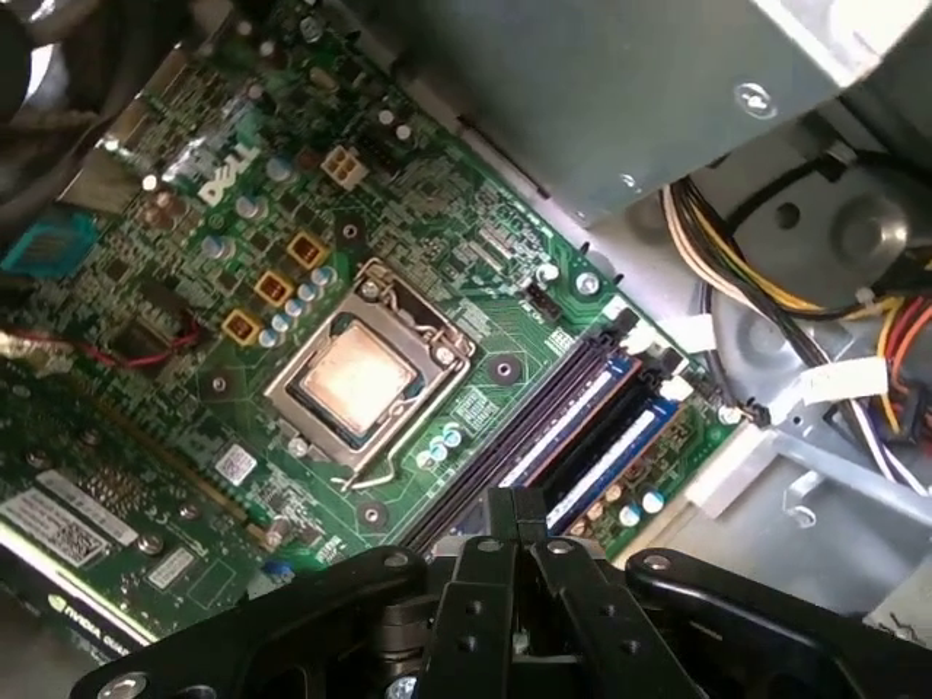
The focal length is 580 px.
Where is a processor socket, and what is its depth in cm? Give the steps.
Position in the image: (386, 357)
Edge pixels: (310, 441), (429, 305)
Size in pixels = √((429 - 310)² + (441 - 305)²) = 181 px
Actual size ≈ 6.6 cm
Depth = focal length × actual size / size in pixels = 580 × 6.6 / 181 = 21.1 cm
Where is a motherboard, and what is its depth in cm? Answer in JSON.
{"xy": [318, 334], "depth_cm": 20.8}
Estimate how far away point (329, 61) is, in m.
0.201
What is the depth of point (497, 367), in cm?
21.2
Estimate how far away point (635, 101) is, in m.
0.105
